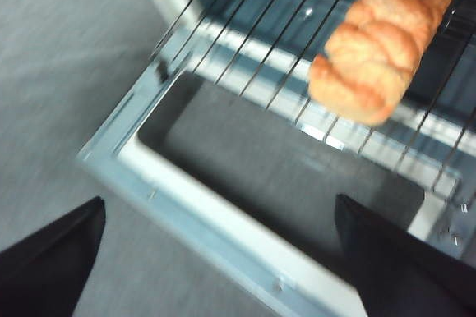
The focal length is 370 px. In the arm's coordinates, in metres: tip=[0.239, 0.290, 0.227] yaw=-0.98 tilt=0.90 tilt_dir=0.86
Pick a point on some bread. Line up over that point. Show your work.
Bread: pixel (381, 46)
Spot straight below the gripper: (291, 264)
Error right in the image ≈ 0.073 m
Error up in the image ≈ 0.107 m
Image right, in the arm's axes = (cos(yaw), sin(yaw)) = (cos(-0.98), sin(-0.98)) = (0.557, -0.830)
Image up, in the arm's axes = (-sin(yaw), cos(yaw)) = (0.830, 0.557)
Move = error right * image right + error up * image up = 0.073 * (0.557, -0.830) + 0.107 * (0.830, 0.557) = (0.129, -0.001) m
Target = tip + move = (0.239, 0.290) + (0.129, -0.001) = (0.368, 0.289) m
Length of the move = sqrt(0.129^2 + (-0.001)^2) = 0.129 m
Already lined up (within 0.02 m)? 0.129 >= 0.02, so no
